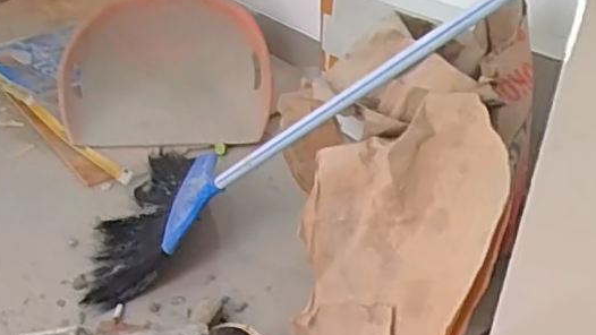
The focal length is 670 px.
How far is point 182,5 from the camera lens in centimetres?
144.1

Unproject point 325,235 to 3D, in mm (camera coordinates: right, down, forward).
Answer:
(29, 74, 741)

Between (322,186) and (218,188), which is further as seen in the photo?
(218,188)

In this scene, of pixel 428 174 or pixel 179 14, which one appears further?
pixel 179 14

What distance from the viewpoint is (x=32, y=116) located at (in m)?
1.311

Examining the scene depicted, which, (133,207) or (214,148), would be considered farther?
(214,148)

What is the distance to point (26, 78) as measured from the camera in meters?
1.436

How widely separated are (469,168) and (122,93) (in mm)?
891

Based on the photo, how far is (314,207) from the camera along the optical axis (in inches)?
28.99

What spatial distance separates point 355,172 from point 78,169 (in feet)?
2.117

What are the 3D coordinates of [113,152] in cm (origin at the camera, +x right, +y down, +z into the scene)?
(-34.5, -2.8, 122.8)

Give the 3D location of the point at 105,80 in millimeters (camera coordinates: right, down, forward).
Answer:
(-406, -184, 1379)

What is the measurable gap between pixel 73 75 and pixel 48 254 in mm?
466

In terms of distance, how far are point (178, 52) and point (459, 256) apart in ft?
3.005

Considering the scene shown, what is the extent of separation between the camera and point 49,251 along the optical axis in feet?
3.381

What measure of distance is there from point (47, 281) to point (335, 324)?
0.484m

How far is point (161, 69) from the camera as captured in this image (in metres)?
1.420

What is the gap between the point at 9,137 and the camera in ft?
4.198

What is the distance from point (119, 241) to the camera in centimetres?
100.9

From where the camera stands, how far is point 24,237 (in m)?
1.043

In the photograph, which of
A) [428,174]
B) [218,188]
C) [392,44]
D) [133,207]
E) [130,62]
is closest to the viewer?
[428,174]

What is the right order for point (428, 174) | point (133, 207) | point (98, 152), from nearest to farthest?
1. point (428, 174)
2. point (133, 207)
3. point (98, 152)

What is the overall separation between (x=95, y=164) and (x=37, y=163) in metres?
0.114
